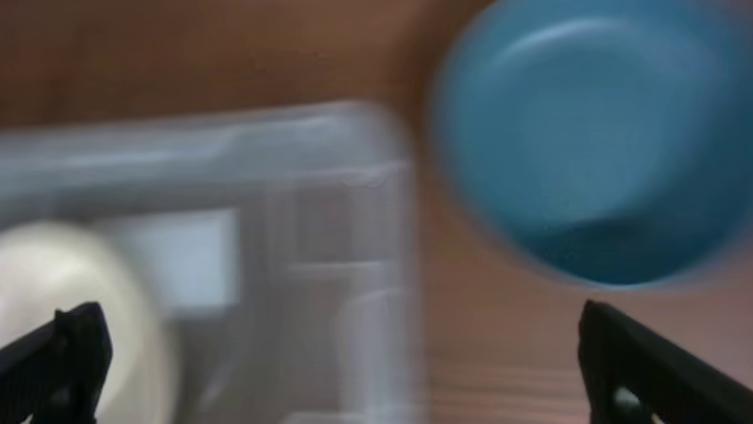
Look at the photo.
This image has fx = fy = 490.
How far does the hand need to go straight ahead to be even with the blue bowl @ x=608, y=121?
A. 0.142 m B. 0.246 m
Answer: B
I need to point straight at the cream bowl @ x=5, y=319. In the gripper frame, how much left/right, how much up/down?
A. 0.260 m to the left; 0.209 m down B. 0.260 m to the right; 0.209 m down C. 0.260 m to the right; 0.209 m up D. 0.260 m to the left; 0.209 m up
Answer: A
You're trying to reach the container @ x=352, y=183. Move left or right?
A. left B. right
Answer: B
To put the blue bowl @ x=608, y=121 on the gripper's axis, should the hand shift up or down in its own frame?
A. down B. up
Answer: A
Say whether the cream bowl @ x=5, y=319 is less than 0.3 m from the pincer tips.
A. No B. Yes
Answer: A
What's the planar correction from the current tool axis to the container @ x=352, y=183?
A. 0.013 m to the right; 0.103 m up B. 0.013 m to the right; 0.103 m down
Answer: B
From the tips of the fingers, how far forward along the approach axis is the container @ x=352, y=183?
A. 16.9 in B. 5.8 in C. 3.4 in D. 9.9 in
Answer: D
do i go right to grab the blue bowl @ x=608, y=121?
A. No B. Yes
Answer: B
